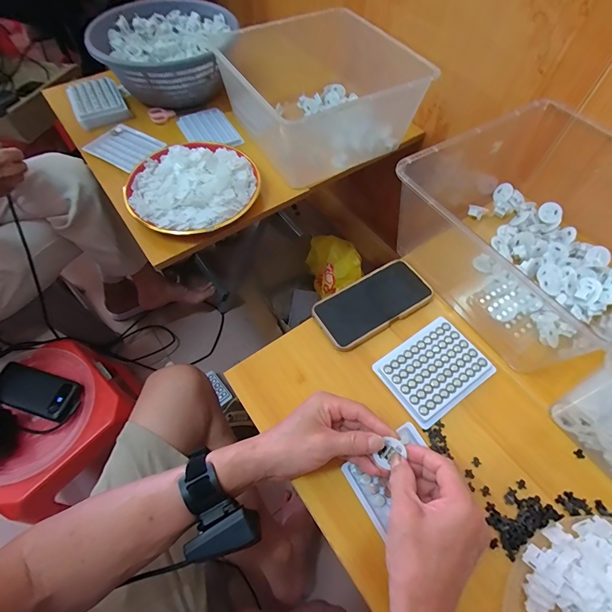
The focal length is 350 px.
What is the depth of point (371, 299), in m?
0.49
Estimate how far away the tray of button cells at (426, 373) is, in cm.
45.2
